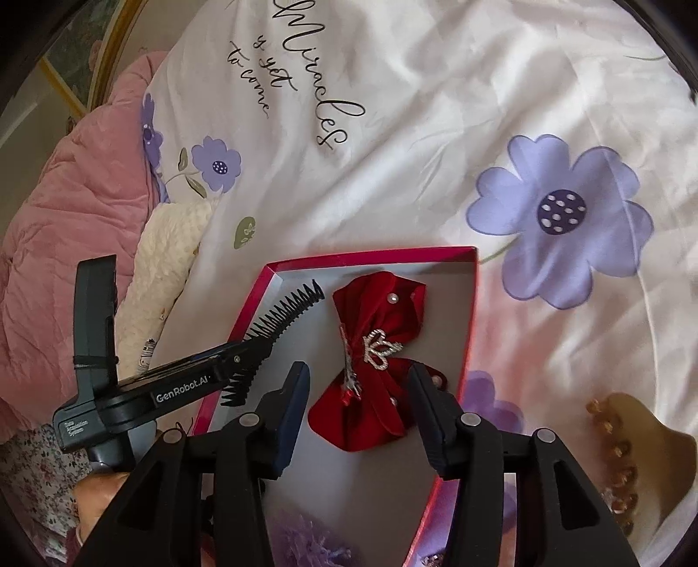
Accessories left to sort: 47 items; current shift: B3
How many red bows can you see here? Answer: There is one red bow.
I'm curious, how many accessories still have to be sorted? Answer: 47 items
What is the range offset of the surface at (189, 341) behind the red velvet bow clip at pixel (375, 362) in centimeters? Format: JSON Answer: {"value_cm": 16.5}
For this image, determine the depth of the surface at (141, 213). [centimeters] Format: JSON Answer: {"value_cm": 49.6}
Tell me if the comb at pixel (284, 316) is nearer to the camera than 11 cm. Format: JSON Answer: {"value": false}
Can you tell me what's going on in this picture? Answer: Black grippers are working over an open box of hair accessories on a bed with a white, flower-patterned cover, and one of them holds a black toothed comb.
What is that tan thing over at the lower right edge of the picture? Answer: It looks like a hair claw clip.
